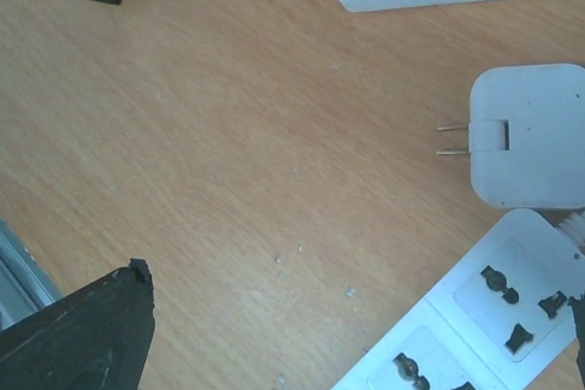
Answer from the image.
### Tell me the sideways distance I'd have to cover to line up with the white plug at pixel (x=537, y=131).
right 75 millimetres

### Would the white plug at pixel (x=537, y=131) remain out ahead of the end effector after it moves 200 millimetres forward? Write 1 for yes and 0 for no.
0

